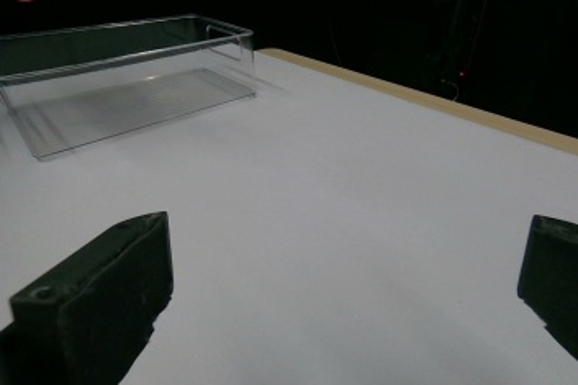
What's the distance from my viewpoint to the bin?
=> Approximately 34.7 cm.
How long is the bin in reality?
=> Approximately 25.1 cm.
